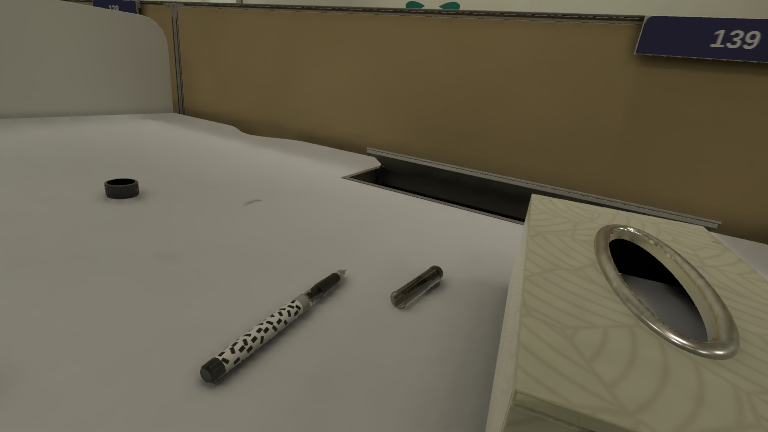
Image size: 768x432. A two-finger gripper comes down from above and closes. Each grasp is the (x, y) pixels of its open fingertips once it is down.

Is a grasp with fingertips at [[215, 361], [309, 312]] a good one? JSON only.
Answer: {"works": false, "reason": "too_narrow"}

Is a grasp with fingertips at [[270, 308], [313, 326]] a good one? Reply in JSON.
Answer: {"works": true}

